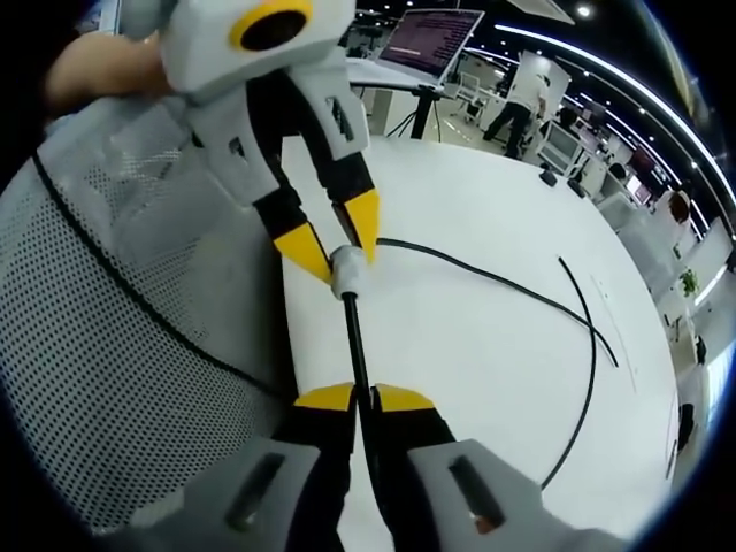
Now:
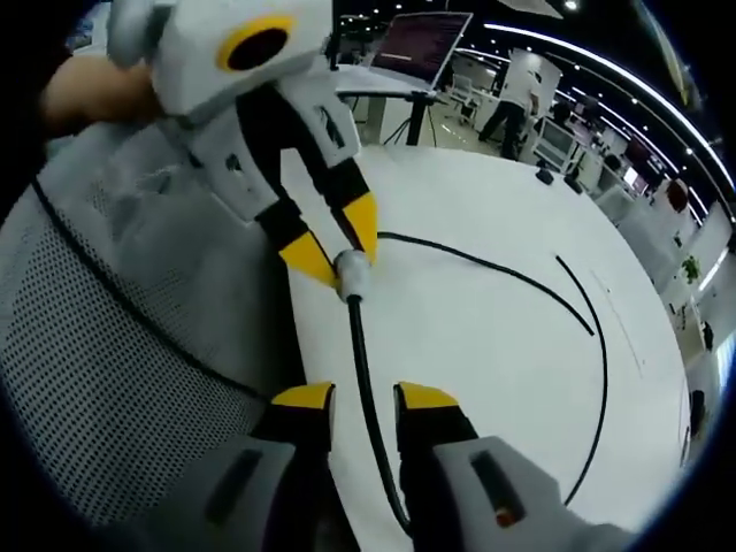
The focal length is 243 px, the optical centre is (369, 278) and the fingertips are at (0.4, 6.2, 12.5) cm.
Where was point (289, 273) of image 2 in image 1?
[283, 263]
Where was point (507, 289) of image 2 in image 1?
[502, 295]
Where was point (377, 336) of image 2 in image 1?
[370, 333]
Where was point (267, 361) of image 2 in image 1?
[260, 349]
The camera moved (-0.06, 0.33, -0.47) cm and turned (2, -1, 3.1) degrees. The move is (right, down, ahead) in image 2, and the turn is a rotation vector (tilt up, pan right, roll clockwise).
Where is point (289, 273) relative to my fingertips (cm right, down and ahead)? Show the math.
Same point in image 1: (283, 263)
Lens distortion: small
Corrected for the turn = (283, 263) rotated by (-2, 1, -3.1) degrees = (287, 276)
Disparity in y = 276 - 273 = 3 px, too small to triangulate
Depth by eye ≈ 26.5 cm
Right of the camera ≈ -9.0 cm
Down from the camera ≈ -0.6 cm
From the fingertips = (right, down, depth) - fingertips = (-9.0, -0.6, 26.5) - (0.4, 6.2, 12.5) = (-9.4, -6.8, 14.0) cm
Between the fingers? no
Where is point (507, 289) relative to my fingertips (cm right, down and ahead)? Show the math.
Same point in image 1: (502, 295)
Lens distortion: too large to triangulate
Depth by eye ≈ 29.4 cm
Right of the camera ≈ 18.9 cm
Down from the camera ≈ 1.5 cm
From the fingertips = (right, down, depth) - fingertips = (18.9, 1.5, 29.4) - (0.4, 6.2, 12.5) = (18.5, -4.7, 16.9) cm
Between the fingers? no
